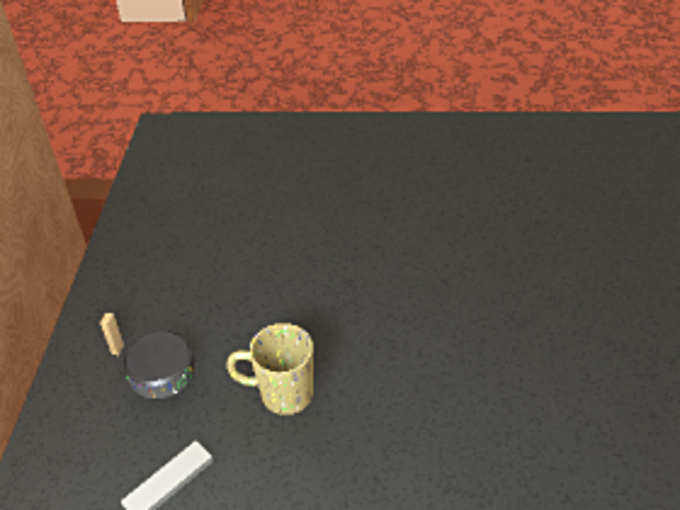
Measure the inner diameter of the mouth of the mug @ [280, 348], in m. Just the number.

0.068

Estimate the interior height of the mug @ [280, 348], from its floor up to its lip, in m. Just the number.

0.084

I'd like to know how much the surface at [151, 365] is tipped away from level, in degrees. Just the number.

0

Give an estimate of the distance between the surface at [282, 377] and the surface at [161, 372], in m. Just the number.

0.167

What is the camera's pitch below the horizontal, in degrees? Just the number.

45

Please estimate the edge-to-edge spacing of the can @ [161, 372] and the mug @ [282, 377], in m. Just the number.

0.056

